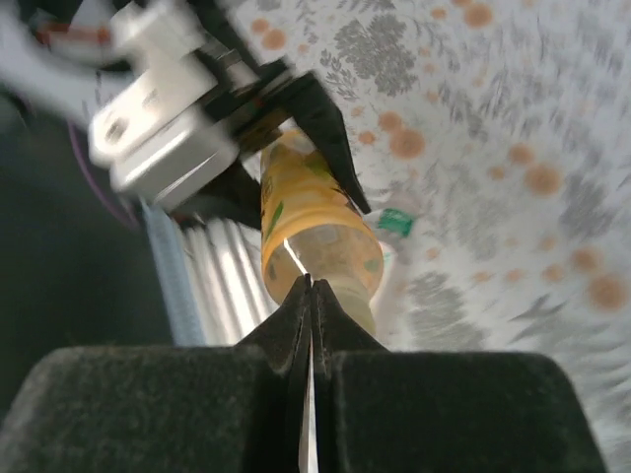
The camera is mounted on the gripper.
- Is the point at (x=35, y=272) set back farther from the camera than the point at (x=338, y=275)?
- Yes
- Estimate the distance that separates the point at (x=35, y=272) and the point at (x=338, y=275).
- The real-world distance between the point at (x=35, y=272) and the point at (x=338, y=275) is approximately 624 millimetres.
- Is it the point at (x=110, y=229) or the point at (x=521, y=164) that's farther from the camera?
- When the point at (x=110, y=229) and the point at (x=521, y=164) are compared by camera distance, the farther is the point at (x=110, y=229).
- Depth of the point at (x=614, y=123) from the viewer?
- From the viewpoint of this photo, the point at (x=614, y=123) is 474 millimetres away.
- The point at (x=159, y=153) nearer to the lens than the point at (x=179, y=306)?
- Yes
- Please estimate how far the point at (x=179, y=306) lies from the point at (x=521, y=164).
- Going straight from the point at (x=179, y=306) to the point at (x=521, y=164) covers 487 millimetres.
